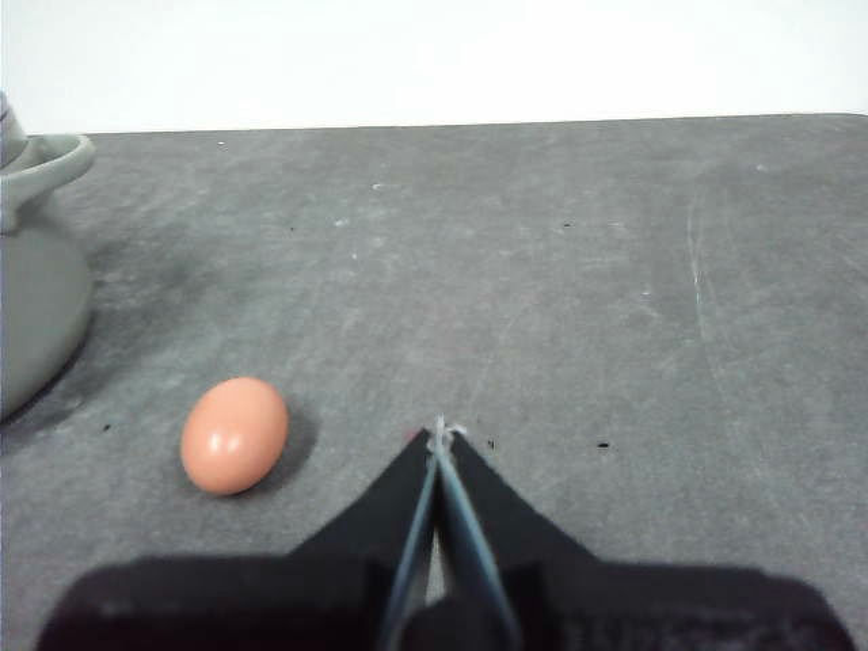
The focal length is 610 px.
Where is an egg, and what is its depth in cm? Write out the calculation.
Position in the image: (233, 436)
Endpoints: (191, 479), (278, 392)
Span in pixels = sqrt((278 - 191)^2 + (479 - 392)^2) = 123 px
Real span ≈ 5.3 cm
Distance from the camera = focal length * real span / span in pixels = 610 * 5.3 / 123 = 26.3 cm
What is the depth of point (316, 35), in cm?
67.7
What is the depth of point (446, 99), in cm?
70.5
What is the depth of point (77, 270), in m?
0.346
